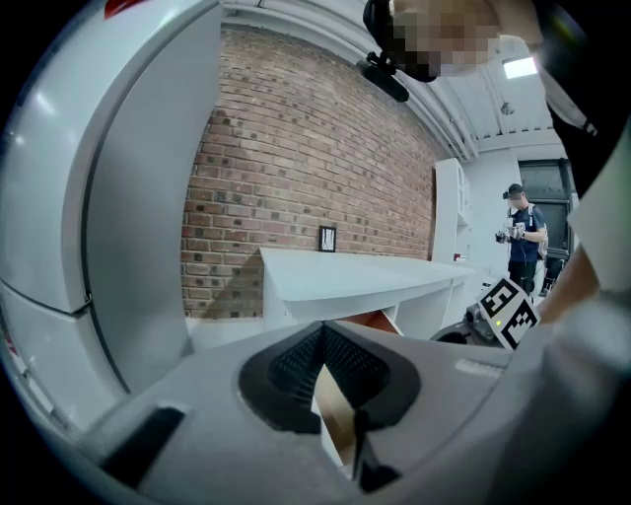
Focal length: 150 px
| far object the surface at (x=433, y=149) vs the surface at (x=454, y=231) | The surface at (x=433, y=149) |
| farther target (the surface at (x=294, y=187), the surface at (x=449, y=197)) | The surface at (x=449, y=197) |
| the surface at (x=431, y=172) distance from the surface at (x=454, y=231) | 80 cm |
| line length the surface at (x=300, y=250) to the surface at (x=294, y=187) | 35 cm |
| the surface at (x=300, y=250) observed depth | 83 cm |
| depth at the surface at (x=284, y=226) | 77 cm |
